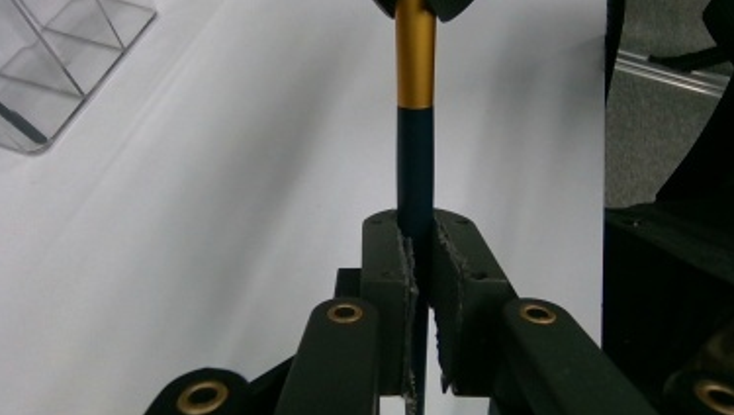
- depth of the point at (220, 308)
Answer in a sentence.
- It's 19.9 cm away.
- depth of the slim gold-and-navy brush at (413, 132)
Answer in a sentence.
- It's 8.7 cm away.
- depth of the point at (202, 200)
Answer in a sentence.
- It's 22.5 cm away.
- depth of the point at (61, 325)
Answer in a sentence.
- It's 19.1 cm away.
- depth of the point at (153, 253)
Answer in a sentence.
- It's 21.0 cm away.
